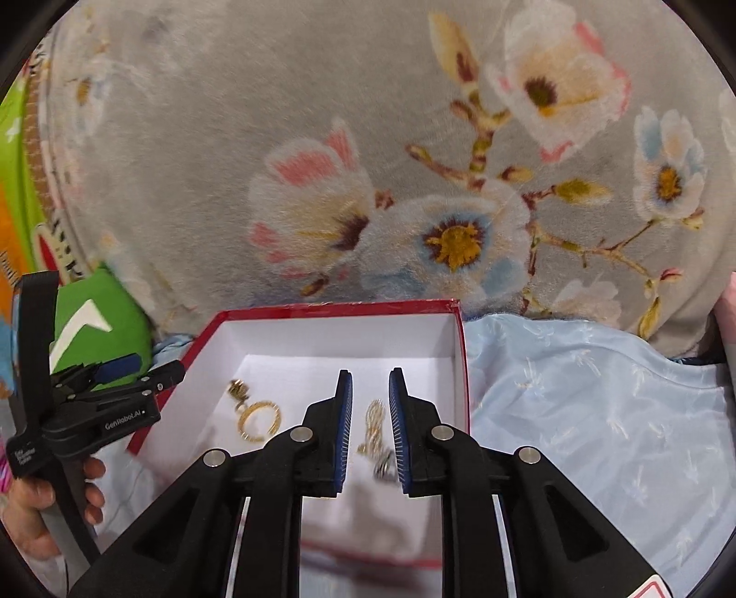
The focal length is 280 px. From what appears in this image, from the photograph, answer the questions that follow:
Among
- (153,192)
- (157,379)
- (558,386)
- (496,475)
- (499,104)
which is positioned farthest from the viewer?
(153,192)

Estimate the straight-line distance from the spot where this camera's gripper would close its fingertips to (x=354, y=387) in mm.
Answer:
216

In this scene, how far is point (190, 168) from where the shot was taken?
27.6cm

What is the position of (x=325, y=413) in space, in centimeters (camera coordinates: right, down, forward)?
(-1.5, 3.6, 9.2)

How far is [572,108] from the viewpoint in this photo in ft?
0.565

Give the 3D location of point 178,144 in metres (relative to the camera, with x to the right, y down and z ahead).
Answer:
(-0.238, -0.205, 0.252)

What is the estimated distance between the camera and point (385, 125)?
23.2 centimetres

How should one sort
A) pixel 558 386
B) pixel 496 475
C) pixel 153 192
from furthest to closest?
pixel 153 192 → pixel 558 386 → pixel 496 475

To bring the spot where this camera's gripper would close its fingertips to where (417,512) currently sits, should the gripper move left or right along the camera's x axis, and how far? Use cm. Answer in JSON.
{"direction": "right", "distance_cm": 4.2}

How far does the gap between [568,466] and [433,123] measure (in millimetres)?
361

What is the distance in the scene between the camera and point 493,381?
0.944 feet

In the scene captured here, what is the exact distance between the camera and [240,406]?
338 mm

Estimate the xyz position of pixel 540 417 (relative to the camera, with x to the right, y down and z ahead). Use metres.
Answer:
(0.181, 0.115, 0.248)

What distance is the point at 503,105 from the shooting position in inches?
7.59

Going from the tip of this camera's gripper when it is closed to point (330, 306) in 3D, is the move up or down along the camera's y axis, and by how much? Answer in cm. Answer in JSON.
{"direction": "up", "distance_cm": 4.0}

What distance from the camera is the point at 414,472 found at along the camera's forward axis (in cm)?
6.7

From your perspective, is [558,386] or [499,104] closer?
[499,104]

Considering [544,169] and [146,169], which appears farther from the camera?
[146,169]

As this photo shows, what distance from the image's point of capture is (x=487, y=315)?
1.163ft

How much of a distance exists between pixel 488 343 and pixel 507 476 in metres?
0.290

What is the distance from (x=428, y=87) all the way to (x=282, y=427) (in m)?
0.390

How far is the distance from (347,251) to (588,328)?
354 mm

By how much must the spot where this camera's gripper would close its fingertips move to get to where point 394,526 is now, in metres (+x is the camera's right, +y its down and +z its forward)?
(0.021, 0.157, 0.071)

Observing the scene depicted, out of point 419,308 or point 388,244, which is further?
point 388,244

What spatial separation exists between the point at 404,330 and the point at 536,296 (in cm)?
19.2

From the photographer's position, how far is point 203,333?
1.119 feet

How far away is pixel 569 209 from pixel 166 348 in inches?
29.00
